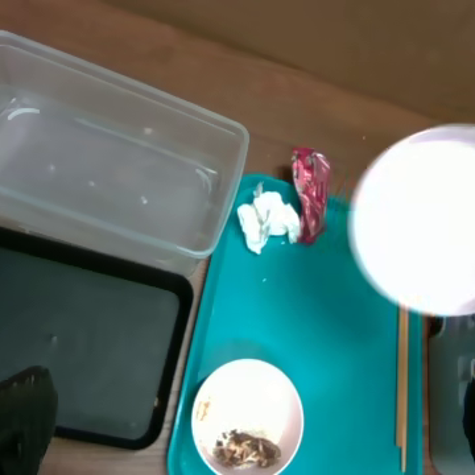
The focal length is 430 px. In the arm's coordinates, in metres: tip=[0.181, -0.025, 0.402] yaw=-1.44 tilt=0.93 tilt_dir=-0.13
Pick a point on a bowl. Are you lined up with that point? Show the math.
Bowl: pixel (248, 403)
Going straight down, the gripper lands at: (132, 424)
Gap right in the picture ≈ 0.121 m
Gap up in the picture ≈ 0.023 m
Picture right, in the arm's axes = (cos(yaw), sin(yaw)) = (cos(-1.44), sin(-1.44)) = (0.130, -0.991)
Picture up, in the arm's axes = (-sin(yaw), cos(yaw)) = (0.991, 0.130)
Move = gap right × picture right + gap up × picture up = 0.121 × (0.130, -0.991) + 0.023 × (0.991, 0.130) = (0.039, -0.117) m
New position = tip + move = (0.181, -0.025) + (0.039, -0.117) = (0.220, -0.142) m
Length of the move = √(0.039² + (-0.117)²) = 0.123 m
Lined up (within 0.02 m)? 0.123 ≥ 0.02, so no
